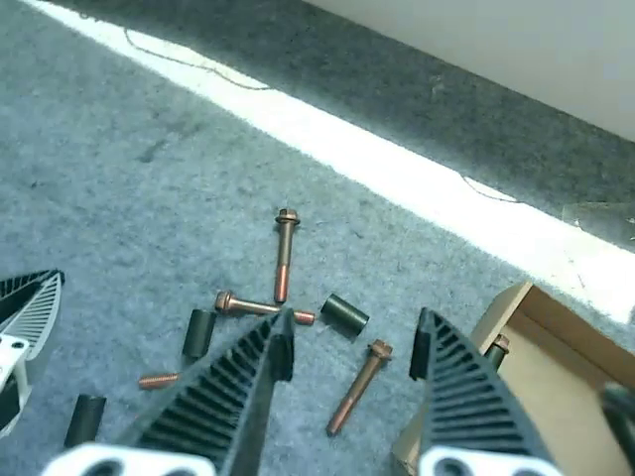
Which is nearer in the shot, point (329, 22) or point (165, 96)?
point (165, 96)

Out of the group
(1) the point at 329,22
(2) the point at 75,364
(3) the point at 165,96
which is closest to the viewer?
(2) the point at 75,364

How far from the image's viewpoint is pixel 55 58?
0.419m

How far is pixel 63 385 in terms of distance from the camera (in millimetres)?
322

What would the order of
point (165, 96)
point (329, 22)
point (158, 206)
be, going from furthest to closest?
point (329, 22) > point (165, 96) > point (158, 206)

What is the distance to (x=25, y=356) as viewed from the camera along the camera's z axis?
0.217m

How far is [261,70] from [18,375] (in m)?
0.321

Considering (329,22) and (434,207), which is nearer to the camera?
(434,207)

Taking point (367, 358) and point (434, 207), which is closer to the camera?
point (367, 358)

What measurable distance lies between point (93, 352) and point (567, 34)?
1.461ft

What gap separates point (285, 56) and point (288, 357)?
37.9 centimetres

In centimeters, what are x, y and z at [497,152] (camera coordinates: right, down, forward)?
(15.3, -7.9, 40.8)

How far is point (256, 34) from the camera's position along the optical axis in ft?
1.445

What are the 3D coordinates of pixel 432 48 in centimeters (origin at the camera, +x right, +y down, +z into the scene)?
(10.0, -18.6, 43.7)

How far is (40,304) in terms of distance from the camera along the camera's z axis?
25.4cm

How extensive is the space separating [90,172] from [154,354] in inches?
6.53

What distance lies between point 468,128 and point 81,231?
0.347 m

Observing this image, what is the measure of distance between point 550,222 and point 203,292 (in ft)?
0.971

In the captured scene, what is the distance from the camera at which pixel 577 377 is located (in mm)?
341

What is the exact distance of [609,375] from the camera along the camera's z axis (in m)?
0.342

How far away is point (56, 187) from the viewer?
1.224ft

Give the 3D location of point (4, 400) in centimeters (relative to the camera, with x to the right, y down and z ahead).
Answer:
(-14.7, 7.3, 20.1)

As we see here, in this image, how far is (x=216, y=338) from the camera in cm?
33.9
